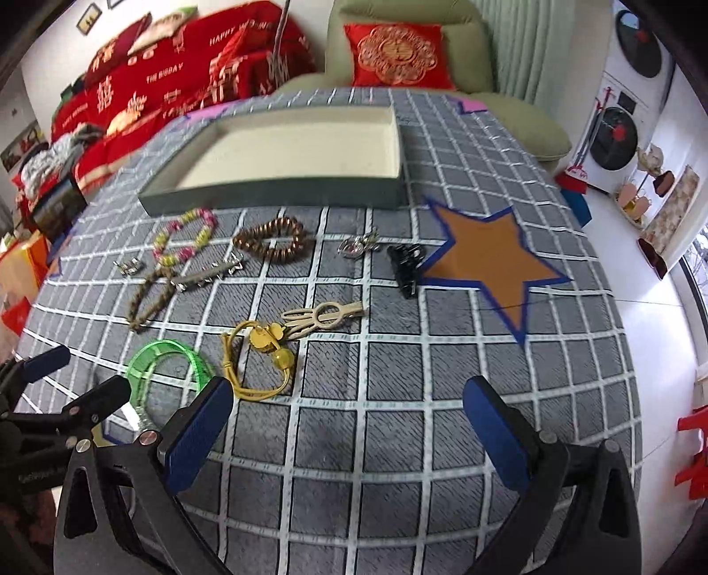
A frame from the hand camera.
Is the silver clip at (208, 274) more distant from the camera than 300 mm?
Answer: no
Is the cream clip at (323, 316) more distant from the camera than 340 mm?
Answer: no
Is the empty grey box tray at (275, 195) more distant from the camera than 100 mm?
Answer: yes
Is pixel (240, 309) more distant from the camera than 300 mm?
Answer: no
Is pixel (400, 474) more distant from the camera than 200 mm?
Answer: no
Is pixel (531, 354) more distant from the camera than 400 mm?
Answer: no
